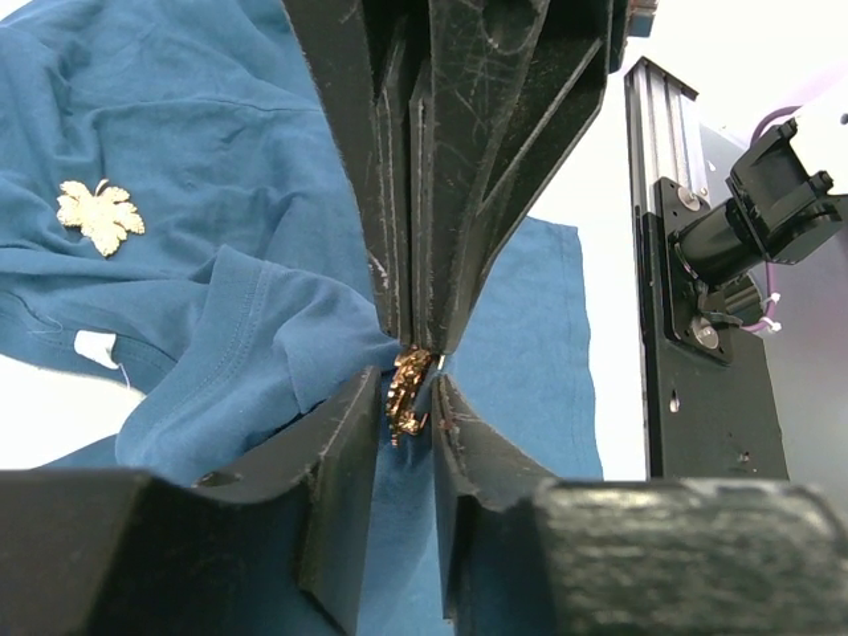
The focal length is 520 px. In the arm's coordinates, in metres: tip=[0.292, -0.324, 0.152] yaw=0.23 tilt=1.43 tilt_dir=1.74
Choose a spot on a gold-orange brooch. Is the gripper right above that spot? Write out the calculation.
Gold-orange brooch: at (408, 390)
Spot straight below the gripper: (403, 384)
Offset right in the image ≈ -0.002 m
Offset up in the image ≈ -0.006 m
Image right, in the arm's axes = (cos(yaw), sin(yaw)) = (cos(0.23), sin(0.23)) = (0.974, 0.228)
Image up, in the arm's axes = (-sin(yaw), cos(yaw)) = (-0.228, 0.974)
Move = offset right × image right + offset up × image up = -0.002 × (0.974, 0.228) + (-0.006) × (-0.228, 0.974) = (-0.001, -0.006) m
Goal = tip + move = (0.292, -0.324) + (-0.001, -0.006) = (0.291, -0.330) m
Distance to move = √((-0.001)² + (-0.006)²) = 0.006 m
Lined up (within 0.02 m)? 0.006 < 0.02, so yes
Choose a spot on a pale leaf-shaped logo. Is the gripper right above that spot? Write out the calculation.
Pale leaf-shaped logo: at (100, 215)
Spot straight below the gripper: (403, 384)
Offset right in the image ≈ -0.125 m
Offset up in the image ≈ 0.122 m
Image right, in the arm's axes = (cos(yaw), sin(yaw)) = (cos(0.23), sin(0.23)) = (0.974, 0.228)
Image up, in the arm's axes = (-sin(yaw), cos(yaw)) = (-0.228, 0.974)
Move = offset right × image right + offset up × image up = -0.125 × (0.974, 0.228) + 0.122 × (-0.228, 0.974) = (-0.150, 0.090) m
Goal = tip + move = (0.292, -0.324) + (-0.150, 0.090) = (0.142, -0.234) m
Distance to move = √((-0.150)² + 0.090²) = 0.175 m
Lined up (within 0.02 m)? 0.175 ≥ 0.02, so no
